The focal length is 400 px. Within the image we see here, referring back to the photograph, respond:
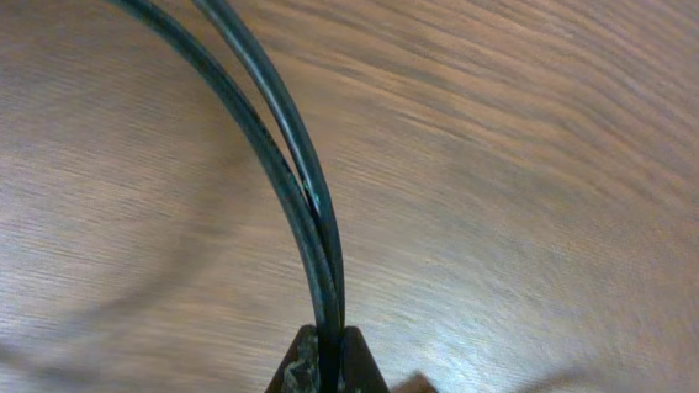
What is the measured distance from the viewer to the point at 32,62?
0.119 meters

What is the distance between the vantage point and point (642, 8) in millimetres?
150

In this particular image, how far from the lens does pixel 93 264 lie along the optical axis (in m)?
0.132

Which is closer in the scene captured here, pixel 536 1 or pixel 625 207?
pixel 536 1

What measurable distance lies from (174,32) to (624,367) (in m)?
0.225

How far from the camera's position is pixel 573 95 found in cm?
15.2

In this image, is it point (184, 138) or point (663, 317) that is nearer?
point (184, 138)

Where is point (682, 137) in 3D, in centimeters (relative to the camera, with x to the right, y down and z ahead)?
(13.3, -2.4, 16.3)

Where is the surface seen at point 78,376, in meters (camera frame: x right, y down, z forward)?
(-0.098, 0.065, 0.138)

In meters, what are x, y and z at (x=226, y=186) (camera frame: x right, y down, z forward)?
(-0.042, -0.003, 0.136)

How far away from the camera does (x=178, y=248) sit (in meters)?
0.136

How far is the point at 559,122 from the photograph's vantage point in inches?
6.02

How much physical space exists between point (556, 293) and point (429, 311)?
0.055 metres

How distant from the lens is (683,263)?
0.175 m

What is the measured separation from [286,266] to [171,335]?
0.048m

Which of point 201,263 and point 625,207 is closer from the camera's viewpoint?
point 201,263

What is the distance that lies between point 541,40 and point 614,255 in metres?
0.093

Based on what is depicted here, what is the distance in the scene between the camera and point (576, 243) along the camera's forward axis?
0.164 metres

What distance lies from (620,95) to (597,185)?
3.5cm

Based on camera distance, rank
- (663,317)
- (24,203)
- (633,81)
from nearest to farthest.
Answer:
1. (24,203)
2. (633,81)
3. (663,317)

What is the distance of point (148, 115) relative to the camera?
127 millimetres

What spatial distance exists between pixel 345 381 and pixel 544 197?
12.2 cm

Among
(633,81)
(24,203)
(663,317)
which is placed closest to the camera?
(24,203)
